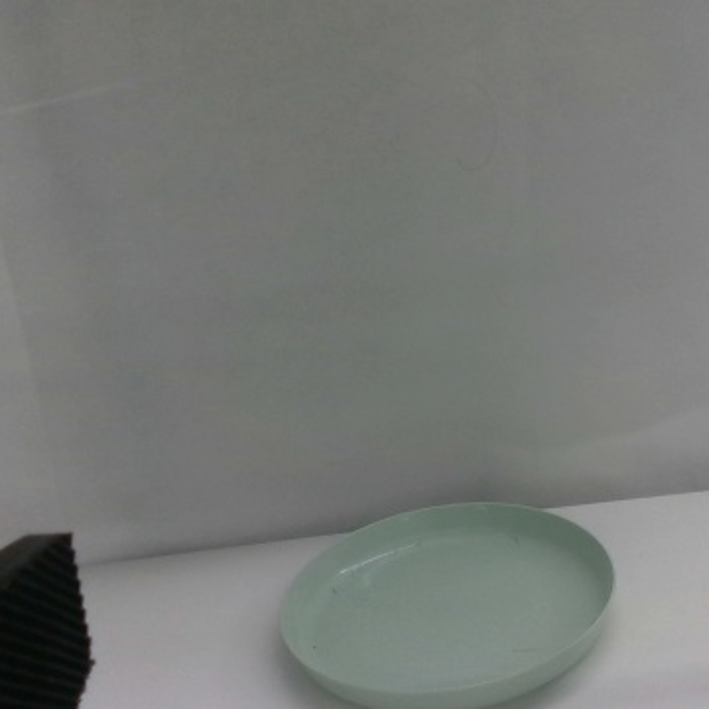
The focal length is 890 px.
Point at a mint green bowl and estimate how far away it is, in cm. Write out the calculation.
Position in the image: (451, 599)
Edge pixels: (282, 605), (607, 605)
Apparent size = 607 - 282 = 325 px
Real size: about 18.1 cm
Distance = focal length * real size / apparent size = 890 * 18.1 / 325 = 49.6 cm
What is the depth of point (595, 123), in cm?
55.9
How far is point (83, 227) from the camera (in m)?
0.562
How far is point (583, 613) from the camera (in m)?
0.482
